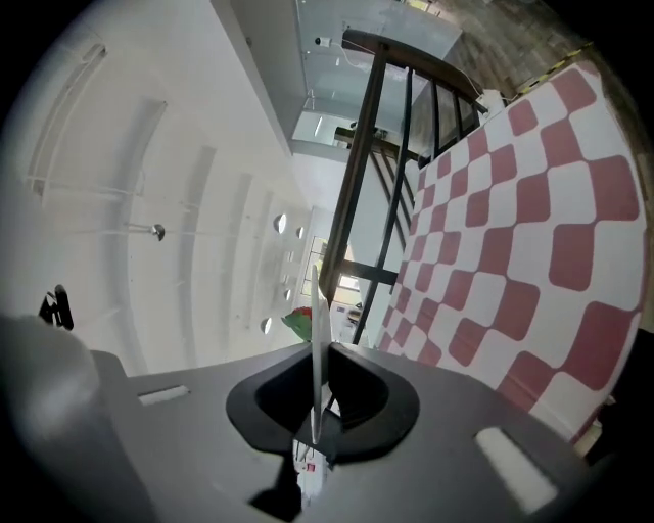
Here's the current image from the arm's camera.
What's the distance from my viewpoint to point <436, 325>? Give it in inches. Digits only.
12.0
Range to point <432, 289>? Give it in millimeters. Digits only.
353
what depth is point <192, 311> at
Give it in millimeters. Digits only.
2658
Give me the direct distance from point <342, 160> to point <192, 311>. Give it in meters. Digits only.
4.563
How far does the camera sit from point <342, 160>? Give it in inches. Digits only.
113.1
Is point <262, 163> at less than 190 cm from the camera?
no
